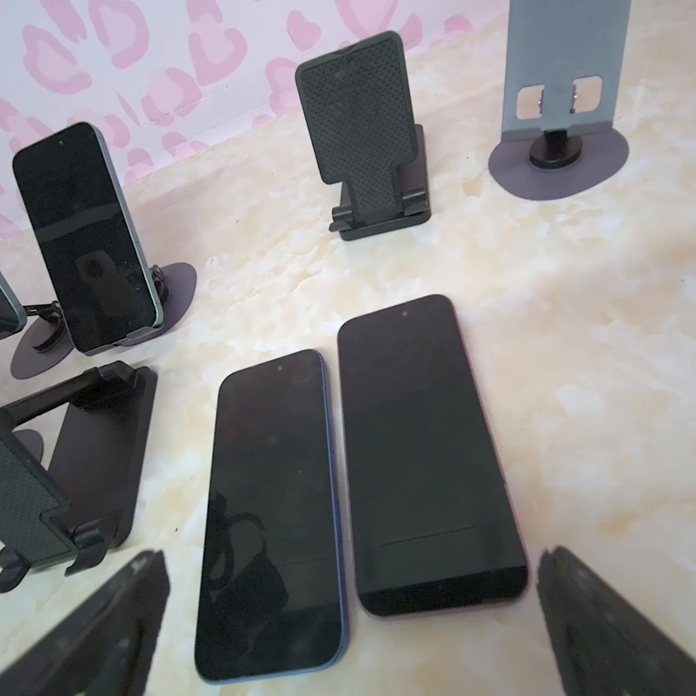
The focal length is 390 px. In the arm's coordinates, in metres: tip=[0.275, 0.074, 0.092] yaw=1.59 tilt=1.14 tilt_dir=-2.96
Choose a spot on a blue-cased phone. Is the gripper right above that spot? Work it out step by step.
Blue-cased phone: at (272, 511)
Where the gripper would land: (414, 606)
Gap right in the picture ≈ -0.067 m
Gap up in the picture ≈ 0.039 m
Picture right, in the arm's axes = (cos(yaw), sin(yaw)) = (cos(1.59), sin(1.59)) = (-0.019, 1.000)
Picture up, in the arm's axes = (-sin(yaw), cos(yaw)) = (-1.000, -0.019)
Move = gap right * picture right + gap up * picture up = -0.067 * (-0.019, 1.000) + 0.039 * (-1.000, -0.019) = (-0.038, -0.068) m
New position = tip + move = (0.275, 0.074) + (-0.038, -0.068) = (0.237, 0.006) m
Length of the move = sqrt((-0.038)^2 + (-0.068)^2) = 0.078 m
Lined up (within 0.02 m)? 0.078 >= 0.02, so no
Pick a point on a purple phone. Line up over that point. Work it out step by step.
Purple phone: at (428, 452)
Where the gripper would land: (414, 606)
Gap right in the picture ≈ 0.013 m
Gap up in the picture ≈ 0.058 m
Picture right, in the arm's axes = (cos(yaw), sin(yaw)) = (cos(1.59), sin(1.59)) = (-0.019, 1.000)
Picture up, in the arm's axes = (-sin(yaw), cos(yaw)) = (-1.000, -0.019)
Move = gap right * picture right + gap up * picture up = 0.013 * (-0.019, 1.000) + 0.058 * (-1.000, -0.019) = (-0.058, 0.012) m
New position = tip + move = (0.275, 0.074) + (-0.058, 0.012) = (0.217, 0.086) m
Length of the move = sqrt((-0.058)^2 + 0.012^2) = 0.059 m
Lined up before the move (within 0.02 m)? 0.059 >= 0.02, so no
